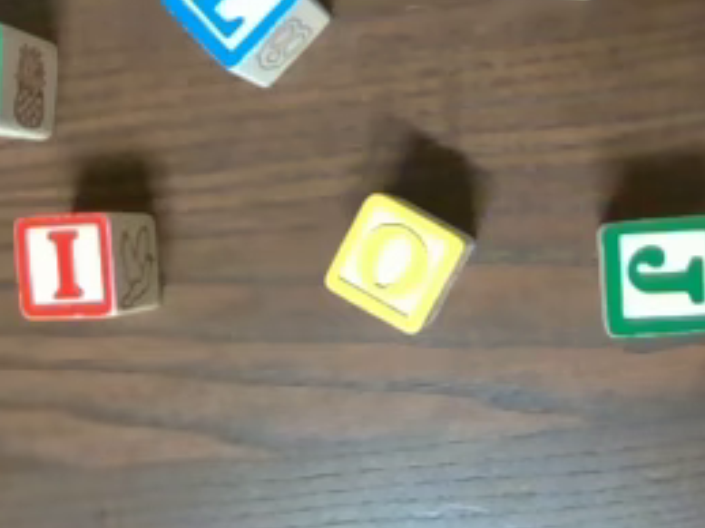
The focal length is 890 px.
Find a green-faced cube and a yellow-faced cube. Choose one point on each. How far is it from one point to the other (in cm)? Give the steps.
Green-faced cube: at (662, 251), depth ≈ 23.0 cm
Yellow-faced cube: at (404, 251), depth ≈ 23.9 cm
Gap across the image ≈ 6.8 cm
Depth gap = 23.9 - 23.0 = 0.9 cm
Distance = √(gap across the image² + depth gap²) = √(6.8² + 0.9²) = 6.9 cm
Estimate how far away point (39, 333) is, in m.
0.289
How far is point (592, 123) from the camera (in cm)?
25.9
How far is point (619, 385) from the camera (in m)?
0.266
